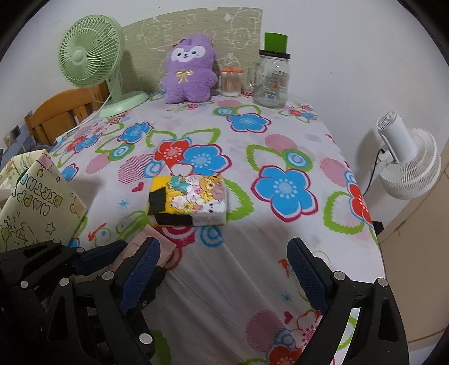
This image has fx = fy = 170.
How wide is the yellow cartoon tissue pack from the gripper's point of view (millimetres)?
50 mm.
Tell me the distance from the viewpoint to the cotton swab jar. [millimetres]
390 mm.
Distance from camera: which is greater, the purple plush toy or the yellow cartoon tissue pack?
The purple plush toy.
